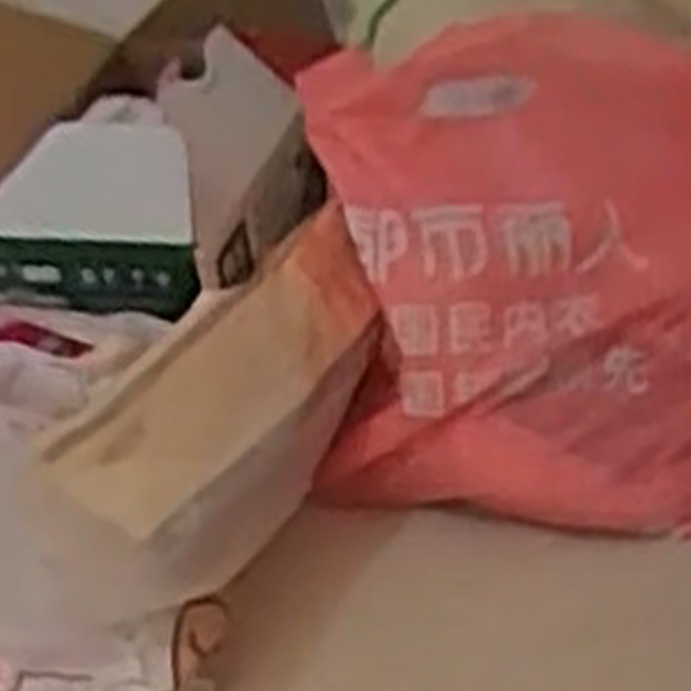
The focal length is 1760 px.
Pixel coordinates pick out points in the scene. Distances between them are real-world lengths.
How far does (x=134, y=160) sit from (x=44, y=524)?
0.748 feet

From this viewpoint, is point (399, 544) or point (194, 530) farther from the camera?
point (399, 544)

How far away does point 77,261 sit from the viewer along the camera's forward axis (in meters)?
1.02

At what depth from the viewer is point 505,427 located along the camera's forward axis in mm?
1007

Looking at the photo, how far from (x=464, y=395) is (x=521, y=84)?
0.18 meters

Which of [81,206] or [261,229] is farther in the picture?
[261,229]

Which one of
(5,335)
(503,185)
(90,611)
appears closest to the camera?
(90,611)

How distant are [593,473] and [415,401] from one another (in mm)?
111

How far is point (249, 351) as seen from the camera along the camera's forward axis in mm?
958

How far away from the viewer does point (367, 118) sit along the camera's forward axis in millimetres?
1014

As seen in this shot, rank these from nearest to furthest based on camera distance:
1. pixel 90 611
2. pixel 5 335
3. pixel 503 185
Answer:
pixel 90 611, pixel 5 335, pixel 503 185

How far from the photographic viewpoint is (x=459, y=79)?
101.4 centimetres

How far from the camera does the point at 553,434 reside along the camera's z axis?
1.01 meters

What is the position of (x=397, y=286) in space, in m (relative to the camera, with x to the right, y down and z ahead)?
(0.028, -0.032, 0.964)

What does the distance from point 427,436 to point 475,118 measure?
0.18 metres

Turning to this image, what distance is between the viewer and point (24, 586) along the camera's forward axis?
86.2 centimetres

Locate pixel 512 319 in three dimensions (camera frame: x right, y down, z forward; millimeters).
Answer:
(93, -15, 985)

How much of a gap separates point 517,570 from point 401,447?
0.10 meters

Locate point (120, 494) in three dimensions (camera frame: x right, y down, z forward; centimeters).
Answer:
(-11.1, 7.4, 88.0)

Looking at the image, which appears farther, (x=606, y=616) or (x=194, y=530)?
(x=606, y=616)

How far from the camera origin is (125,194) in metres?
1.00

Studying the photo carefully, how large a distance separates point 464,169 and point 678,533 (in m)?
0.25

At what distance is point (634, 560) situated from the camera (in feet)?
3.31
